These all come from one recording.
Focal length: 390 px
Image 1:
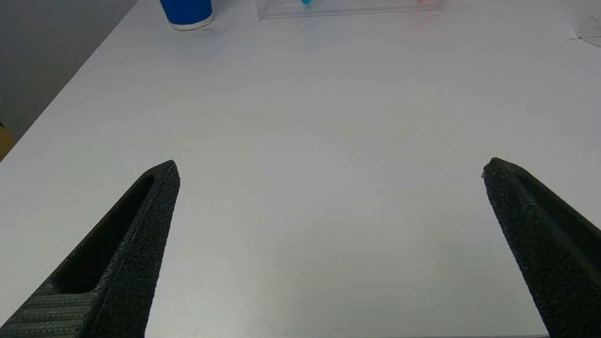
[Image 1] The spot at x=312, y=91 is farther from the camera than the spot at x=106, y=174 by 65 millimeters.
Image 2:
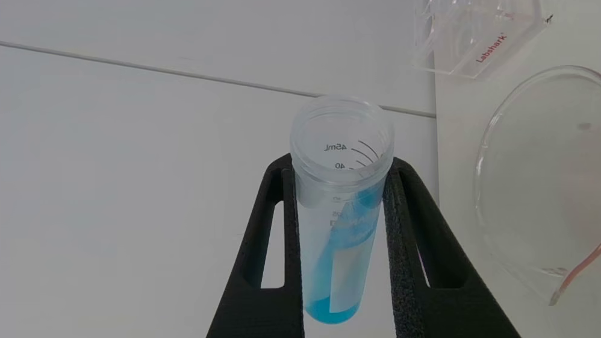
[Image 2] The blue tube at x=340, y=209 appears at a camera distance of 118 millimeters.
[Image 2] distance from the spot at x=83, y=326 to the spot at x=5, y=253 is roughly 97 millimeters
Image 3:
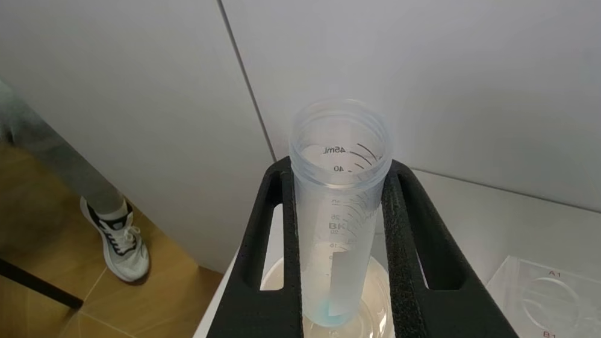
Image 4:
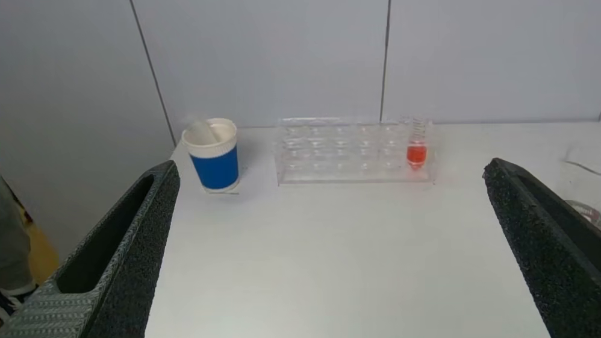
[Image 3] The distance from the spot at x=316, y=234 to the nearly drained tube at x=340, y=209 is 16 millimeters.
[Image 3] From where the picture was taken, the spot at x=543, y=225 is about 320 millimeters away.
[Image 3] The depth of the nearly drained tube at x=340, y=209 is 118 millimeters.
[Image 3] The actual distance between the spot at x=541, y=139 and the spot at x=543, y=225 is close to 85 millimeters.
